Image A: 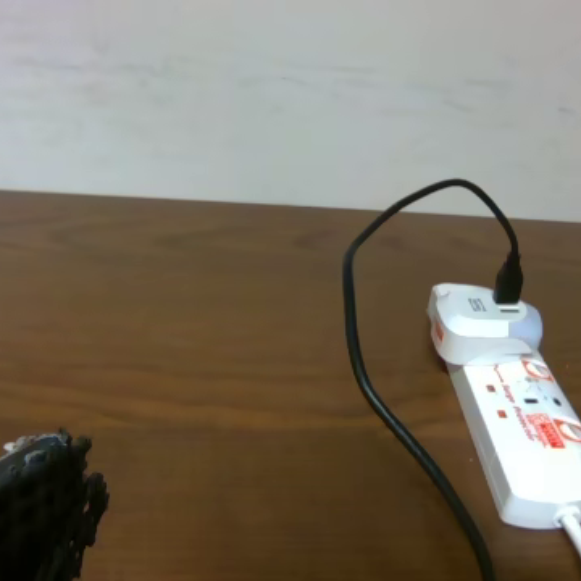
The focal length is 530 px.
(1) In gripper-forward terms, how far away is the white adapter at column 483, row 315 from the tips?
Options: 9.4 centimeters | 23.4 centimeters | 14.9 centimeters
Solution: 23.4 centimeters
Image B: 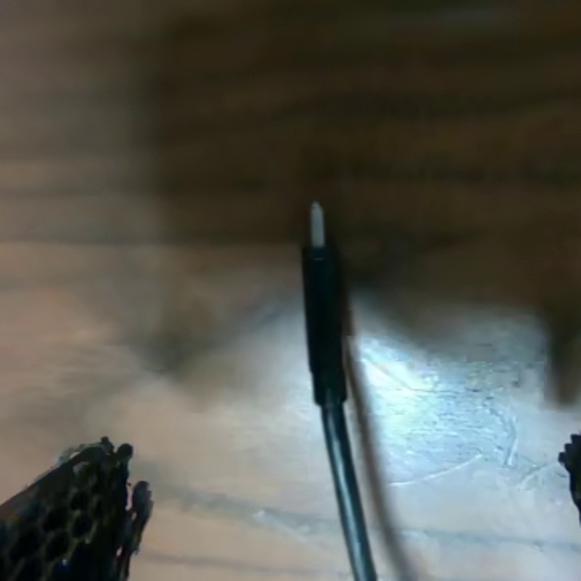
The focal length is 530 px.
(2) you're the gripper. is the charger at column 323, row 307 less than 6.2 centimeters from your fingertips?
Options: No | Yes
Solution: Yes
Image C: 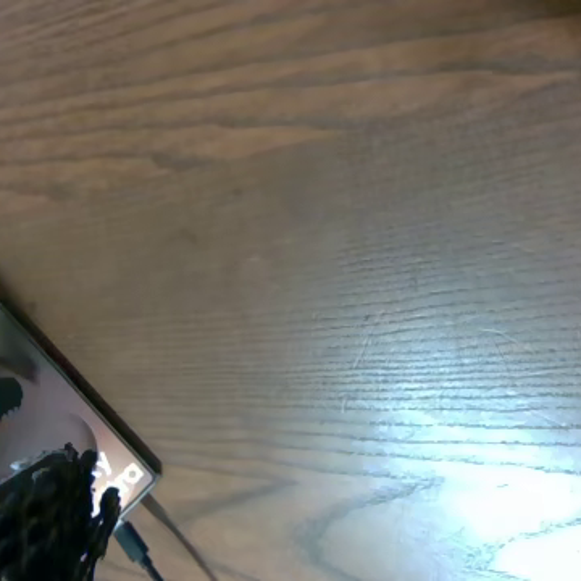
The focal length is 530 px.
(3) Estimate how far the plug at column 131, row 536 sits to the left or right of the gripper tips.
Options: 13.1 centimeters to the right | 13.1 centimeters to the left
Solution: 13.1 centimeters to the left
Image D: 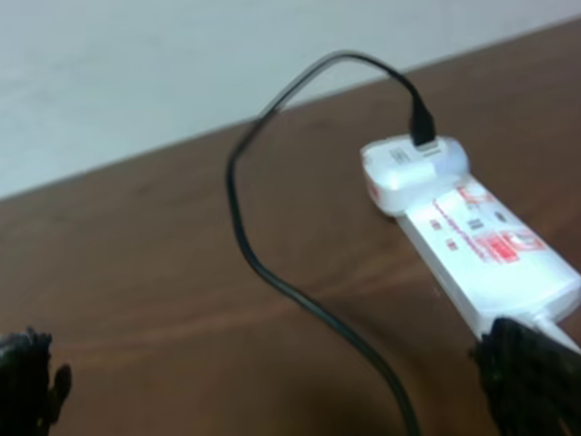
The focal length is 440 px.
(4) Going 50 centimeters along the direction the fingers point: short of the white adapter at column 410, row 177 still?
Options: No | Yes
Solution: No
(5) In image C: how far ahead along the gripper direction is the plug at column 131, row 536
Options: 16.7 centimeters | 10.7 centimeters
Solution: 16.7 centimeters
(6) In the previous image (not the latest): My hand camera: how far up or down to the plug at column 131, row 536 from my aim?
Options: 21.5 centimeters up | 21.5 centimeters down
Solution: 21.5 centimeters down
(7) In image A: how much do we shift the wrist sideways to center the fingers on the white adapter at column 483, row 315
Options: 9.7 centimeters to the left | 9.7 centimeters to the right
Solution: 9.7 centimeters to the right
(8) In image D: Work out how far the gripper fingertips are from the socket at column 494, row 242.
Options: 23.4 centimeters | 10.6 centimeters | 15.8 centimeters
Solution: 23.4 centimeters
